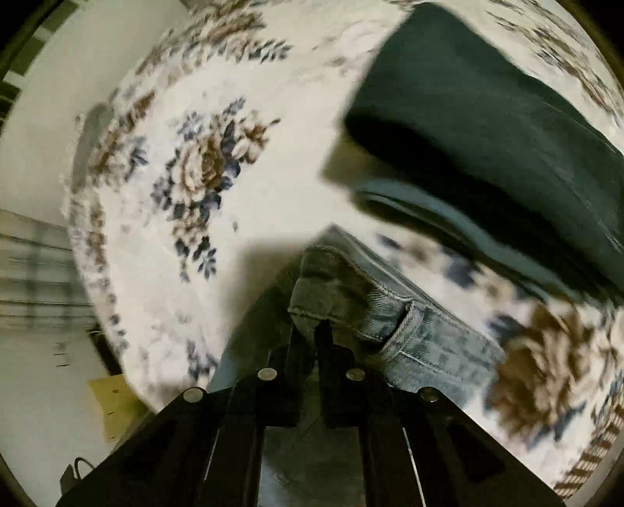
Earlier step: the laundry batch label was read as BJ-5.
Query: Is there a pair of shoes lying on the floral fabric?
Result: No, there are no shoes on the floral fabric.
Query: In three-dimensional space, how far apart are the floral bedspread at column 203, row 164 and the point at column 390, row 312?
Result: approx. 29.7cm
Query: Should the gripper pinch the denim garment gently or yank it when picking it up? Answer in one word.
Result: Gently
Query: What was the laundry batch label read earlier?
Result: The laundry batch label was BJ-5.
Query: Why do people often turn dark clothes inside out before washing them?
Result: To reduce fading
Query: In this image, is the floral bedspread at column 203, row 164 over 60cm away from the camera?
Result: no
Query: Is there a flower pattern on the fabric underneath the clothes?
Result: Yes, there is
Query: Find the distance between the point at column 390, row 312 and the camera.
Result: approx. 13.0cm
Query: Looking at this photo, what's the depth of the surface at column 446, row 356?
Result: approx. 13.5cm
